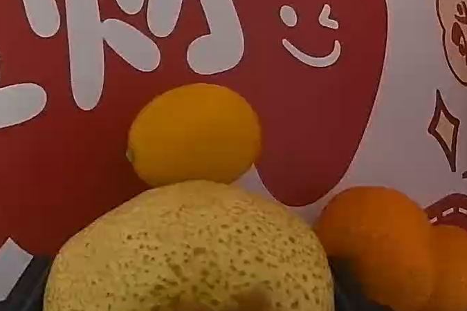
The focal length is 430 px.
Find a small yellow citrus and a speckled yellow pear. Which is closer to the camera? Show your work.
Small yellow citrus: pixel (195, 135), depth ≈ 10.9 cm
Speckled yellow pear: pixel (188, 308), depth ≈ 7.4 cm
Compare the depths: 7.4 < 10.9
Closer: speckled yellow pear
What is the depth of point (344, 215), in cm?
12.0
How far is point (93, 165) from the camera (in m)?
0.129
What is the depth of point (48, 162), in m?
0.127
